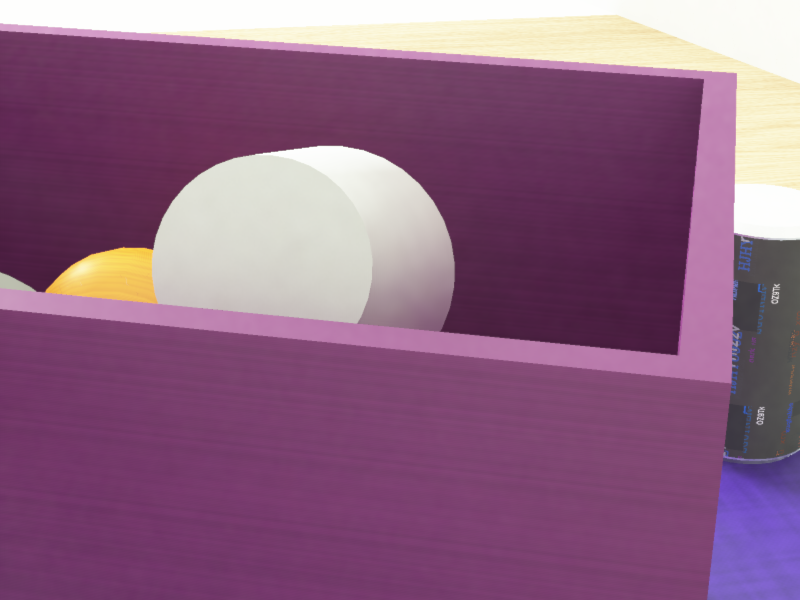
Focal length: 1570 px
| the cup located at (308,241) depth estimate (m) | 0.419 |
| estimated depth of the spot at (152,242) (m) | 0.634 |
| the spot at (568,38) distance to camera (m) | 5.069 |
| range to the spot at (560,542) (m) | 0.362 |
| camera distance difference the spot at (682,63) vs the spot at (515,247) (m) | 4.202 |
